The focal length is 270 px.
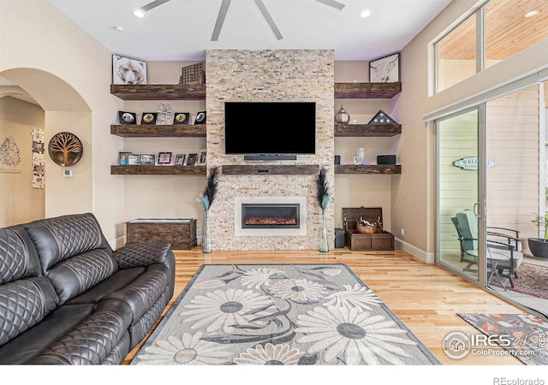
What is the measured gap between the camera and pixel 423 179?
417 centimetres

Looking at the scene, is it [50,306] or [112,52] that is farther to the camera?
[112,52]

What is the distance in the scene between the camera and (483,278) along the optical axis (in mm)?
3129

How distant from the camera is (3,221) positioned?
4945 millimetres

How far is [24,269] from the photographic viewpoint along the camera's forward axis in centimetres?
174

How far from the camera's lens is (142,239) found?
4777 millimetres

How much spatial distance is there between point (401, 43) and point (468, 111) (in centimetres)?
198

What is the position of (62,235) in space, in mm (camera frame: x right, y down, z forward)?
(-1657, 338, 2115)

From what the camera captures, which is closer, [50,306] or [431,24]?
[50,306]

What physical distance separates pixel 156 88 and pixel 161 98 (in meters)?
0.33

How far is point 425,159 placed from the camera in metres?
4.09

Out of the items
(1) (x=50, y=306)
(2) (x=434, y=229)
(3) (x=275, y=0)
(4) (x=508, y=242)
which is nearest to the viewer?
(1) (x=50, y=306)

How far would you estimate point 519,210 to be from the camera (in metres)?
2.69

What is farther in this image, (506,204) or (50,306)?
(506,204)

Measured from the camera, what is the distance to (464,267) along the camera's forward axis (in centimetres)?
349

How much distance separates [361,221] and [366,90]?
7.82 feet

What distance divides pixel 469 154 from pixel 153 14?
4.47 meters

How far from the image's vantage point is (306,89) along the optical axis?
15.7 ft

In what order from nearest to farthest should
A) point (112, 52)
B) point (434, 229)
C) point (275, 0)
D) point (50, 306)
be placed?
point (50, 306), point (275, 0), point (434, 229), point (112, 52)

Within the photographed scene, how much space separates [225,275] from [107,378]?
306cm

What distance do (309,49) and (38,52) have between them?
151 inches

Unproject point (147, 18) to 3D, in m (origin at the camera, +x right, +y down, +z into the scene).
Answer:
(-1.74, -2.40, 3.73)

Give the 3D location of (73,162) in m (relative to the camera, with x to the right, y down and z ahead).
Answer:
(-3.17, -0.47, 4.27)
